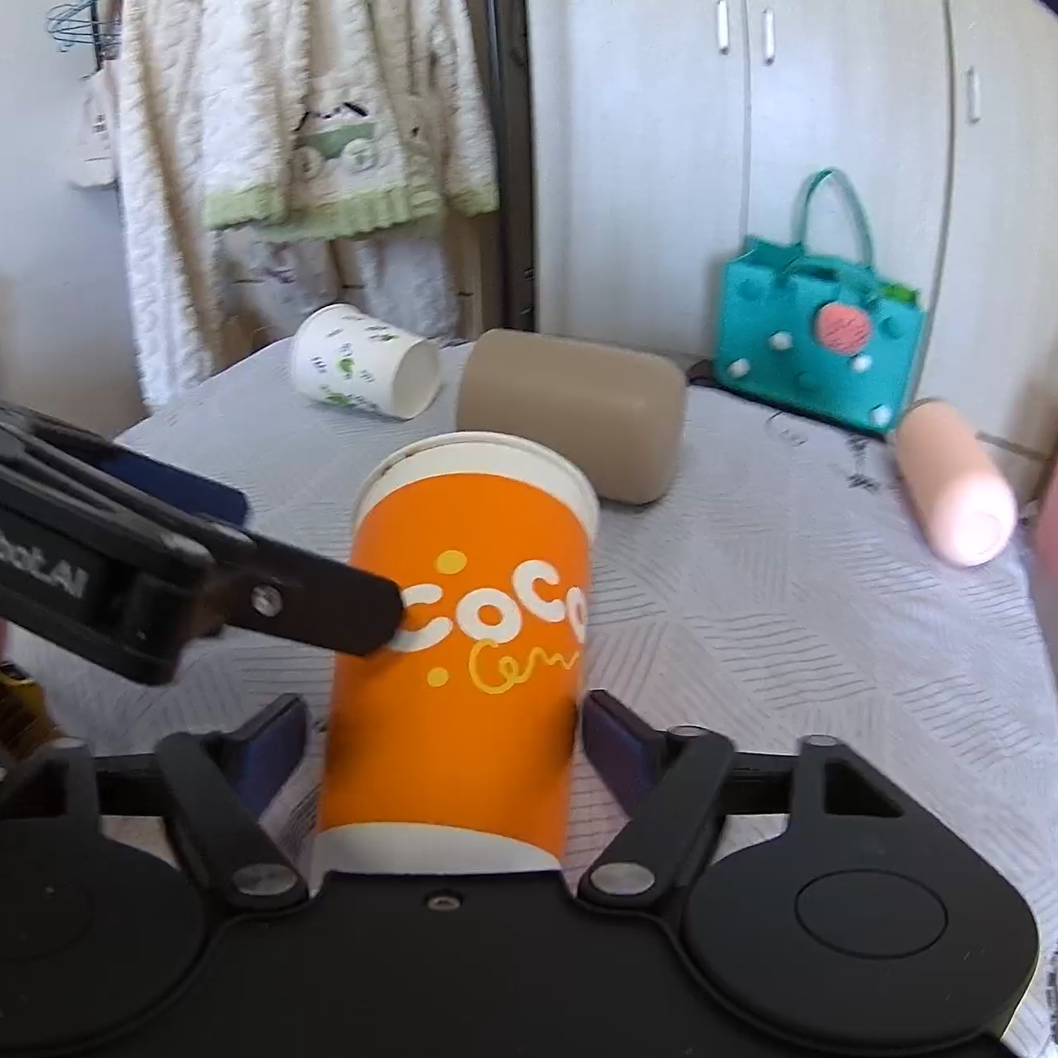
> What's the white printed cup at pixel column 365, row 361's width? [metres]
0.060 meters
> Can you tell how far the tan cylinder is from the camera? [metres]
0.273 meters
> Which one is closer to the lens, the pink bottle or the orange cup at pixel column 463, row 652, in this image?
The orange cup
